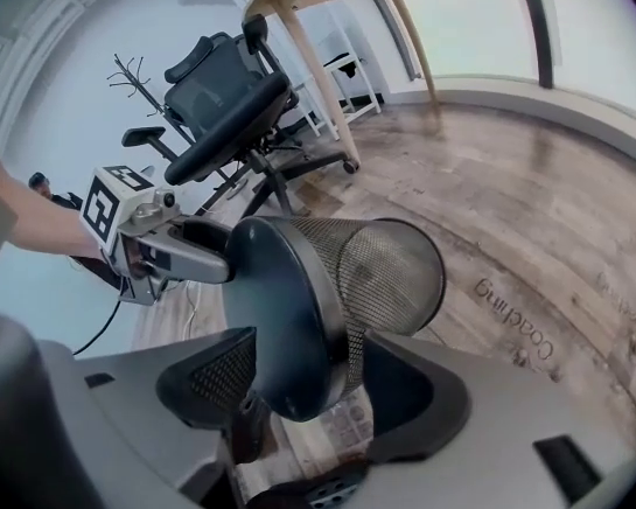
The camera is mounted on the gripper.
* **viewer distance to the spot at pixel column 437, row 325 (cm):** 30.4
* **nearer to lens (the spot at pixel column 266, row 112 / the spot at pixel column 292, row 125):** spot at pixel column 266, row 112
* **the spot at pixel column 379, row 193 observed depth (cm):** 58.1
